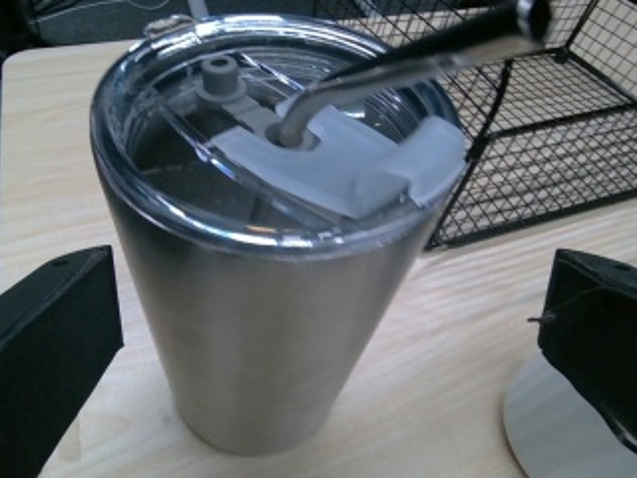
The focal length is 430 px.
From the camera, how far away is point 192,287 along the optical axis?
0.324ft

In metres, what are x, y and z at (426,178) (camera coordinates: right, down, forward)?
(0.024, -0.013, 0.098)

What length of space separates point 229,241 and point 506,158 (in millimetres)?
338

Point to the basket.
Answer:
[568, 130]

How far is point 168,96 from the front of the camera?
0.12 meters

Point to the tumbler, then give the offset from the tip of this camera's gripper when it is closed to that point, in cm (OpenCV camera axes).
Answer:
(267, 299), offset (-1.4, 0.6, -1.7)

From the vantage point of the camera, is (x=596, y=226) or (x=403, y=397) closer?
(x=403, y=397)

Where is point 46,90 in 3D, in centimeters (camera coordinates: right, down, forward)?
(-23.1, -12.6, 35.1)

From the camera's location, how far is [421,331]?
0.835ft

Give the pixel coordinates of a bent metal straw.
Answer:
[407, 56]

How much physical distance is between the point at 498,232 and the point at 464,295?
0.212 feet

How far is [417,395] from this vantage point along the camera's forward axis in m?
0.23

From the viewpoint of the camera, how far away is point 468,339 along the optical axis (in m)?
0.26

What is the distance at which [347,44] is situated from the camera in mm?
130

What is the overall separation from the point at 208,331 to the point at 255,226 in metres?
0.04

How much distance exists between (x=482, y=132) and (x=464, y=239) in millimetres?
103

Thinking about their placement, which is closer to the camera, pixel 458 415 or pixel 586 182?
pixel 458 415

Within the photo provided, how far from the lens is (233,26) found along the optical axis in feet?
0.42

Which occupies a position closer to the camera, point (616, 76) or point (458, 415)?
point (458, 415)

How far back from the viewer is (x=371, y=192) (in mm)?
97
